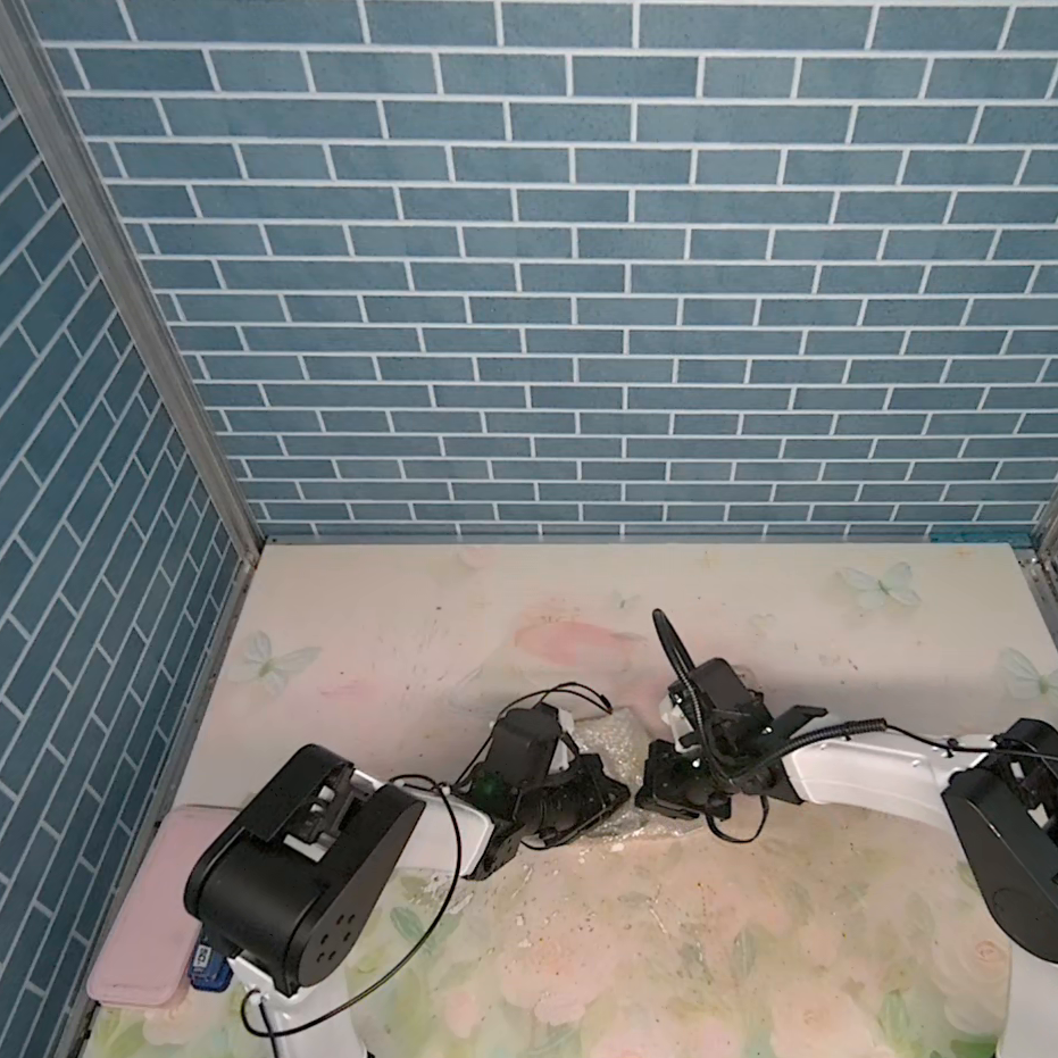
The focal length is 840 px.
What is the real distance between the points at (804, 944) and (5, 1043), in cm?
76.4
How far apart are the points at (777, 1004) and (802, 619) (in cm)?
50.5
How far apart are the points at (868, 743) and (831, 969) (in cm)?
34.3
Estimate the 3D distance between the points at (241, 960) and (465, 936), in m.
0.375
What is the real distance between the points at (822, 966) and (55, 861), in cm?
77.8
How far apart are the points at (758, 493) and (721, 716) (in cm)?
52.9
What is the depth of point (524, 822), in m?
0.779
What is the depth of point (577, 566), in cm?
121.5
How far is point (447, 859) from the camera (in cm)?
66.7
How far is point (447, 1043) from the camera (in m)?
0.807
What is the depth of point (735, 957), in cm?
85.9
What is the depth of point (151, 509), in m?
1.025
